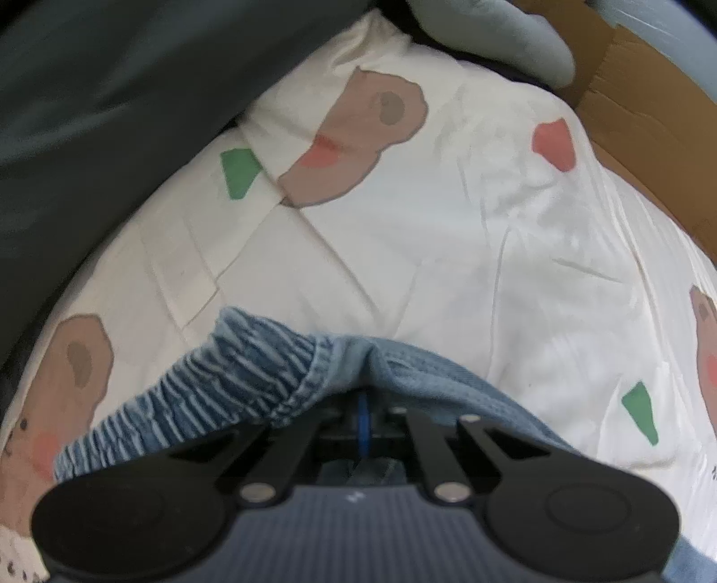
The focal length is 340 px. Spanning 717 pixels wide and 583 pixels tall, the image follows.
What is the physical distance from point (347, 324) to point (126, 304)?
135mm

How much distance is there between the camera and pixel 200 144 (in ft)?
0.713

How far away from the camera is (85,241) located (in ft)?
0.582

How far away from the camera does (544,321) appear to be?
0.634 ft

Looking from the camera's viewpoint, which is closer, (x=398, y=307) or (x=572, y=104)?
(x=398, y=307)

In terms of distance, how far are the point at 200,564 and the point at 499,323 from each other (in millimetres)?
184

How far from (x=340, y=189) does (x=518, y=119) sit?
168mm

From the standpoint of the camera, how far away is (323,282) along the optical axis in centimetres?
17.7

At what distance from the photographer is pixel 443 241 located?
0.624 ft

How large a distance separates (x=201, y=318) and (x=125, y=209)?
122mm

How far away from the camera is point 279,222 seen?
0.192 m

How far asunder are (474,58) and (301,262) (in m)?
0.279

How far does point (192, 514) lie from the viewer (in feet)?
0.161

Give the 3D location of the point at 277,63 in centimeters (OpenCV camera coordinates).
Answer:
(-6.2, -19.9, 20.2)

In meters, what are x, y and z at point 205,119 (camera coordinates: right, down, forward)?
(-0.115, -0.150, 0.203)

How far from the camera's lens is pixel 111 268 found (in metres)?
0.177

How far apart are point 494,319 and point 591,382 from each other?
0.300 ft

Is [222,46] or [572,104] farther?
[572,104]

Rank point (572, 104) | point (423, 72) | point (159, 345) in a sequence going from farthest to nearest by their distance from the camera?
1. point (572, 104)
2. point (423, 72)
3. point (159, 345)

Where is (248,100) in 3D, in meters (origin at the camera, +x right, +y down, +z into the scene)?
(-0.086, -0.172, 0.216)

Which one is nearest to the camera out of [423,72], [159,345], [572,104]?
[159,345]

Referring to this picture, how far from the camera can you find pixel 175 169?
214 millimetres
